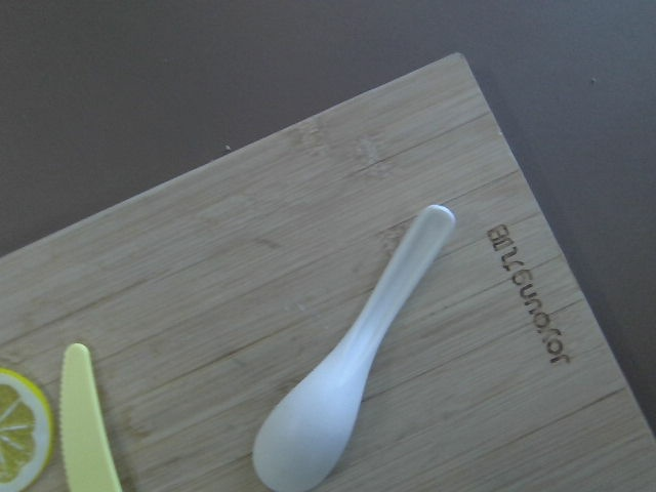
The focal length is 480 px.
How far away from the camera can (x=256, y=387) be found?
0.22m

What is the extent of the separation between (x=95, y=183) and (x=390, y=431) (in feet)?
0.62

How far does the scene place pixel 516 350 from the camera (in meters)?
0.22

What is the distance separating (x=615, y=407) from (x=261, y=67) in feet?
0.78

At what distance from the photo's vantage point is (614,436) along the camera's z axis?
216mm

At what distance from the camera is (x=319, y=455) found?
0.674 ft

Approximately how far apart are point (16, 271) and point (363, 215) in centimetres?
16.4

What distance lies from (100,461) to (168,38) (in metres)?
0.21

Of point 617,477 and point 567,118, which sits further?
point 567,118

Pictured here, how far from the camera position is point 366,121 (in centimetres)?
22.7

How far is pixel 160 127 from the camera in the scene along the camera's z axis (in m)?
0.24

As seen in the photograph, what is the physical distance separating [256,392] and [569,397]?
14.3 centimetres

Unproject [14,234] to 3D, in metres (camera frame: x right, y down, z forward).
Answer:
(-0.159, -0.007, 0.241)

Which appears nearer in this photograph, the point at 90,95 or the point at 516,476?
the point at 516,476

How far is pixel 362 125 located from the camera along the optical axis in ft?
0.74

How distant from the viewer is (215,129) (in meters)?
0.24

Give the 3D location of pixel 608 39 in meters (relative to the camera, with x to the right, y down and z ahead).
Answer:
(0.146, -0.109, 0.247)

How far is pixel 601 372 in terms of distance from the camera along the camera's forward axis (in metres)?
0.22

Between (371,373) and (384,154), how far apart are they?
0.10 meters

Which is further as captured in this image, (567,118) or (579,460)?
(567,118)

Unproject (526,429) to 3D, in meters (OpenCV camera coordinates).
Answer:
(0.090, 0.082, 0.216)
